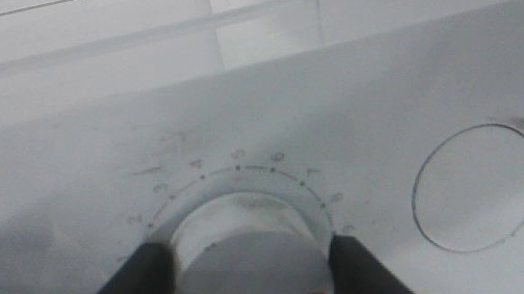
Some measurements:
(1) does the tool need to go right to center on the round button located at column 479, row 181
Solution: Yes.
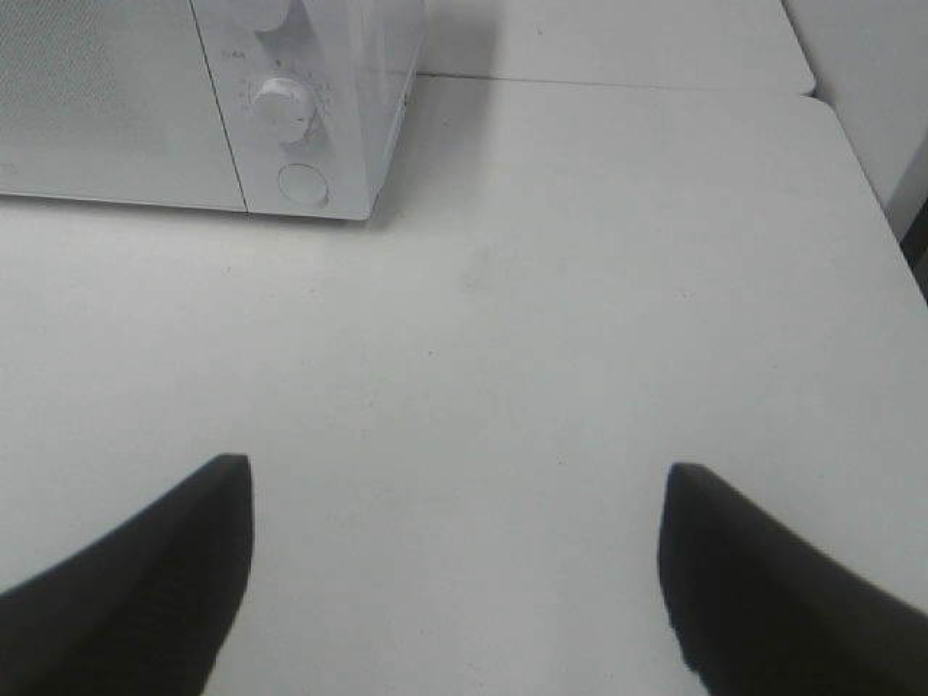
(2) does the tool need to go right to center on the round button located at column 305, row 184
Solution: No.
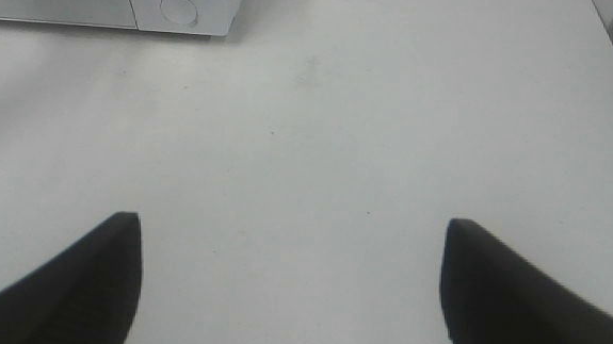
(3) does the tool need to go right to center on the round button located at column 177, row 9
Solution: No.
